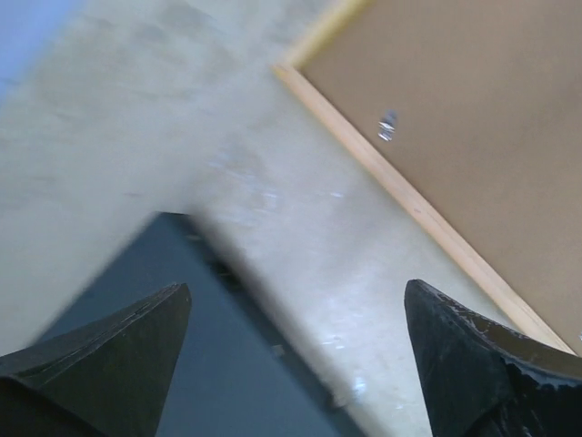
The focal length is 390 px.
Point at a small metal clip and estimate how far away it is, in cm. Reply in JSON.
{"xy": [387, 122], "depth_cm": 31.3}
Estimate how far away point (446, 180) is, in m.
0.301
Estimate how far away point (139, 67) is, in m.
0.370
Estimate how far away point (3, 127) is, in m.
0.406
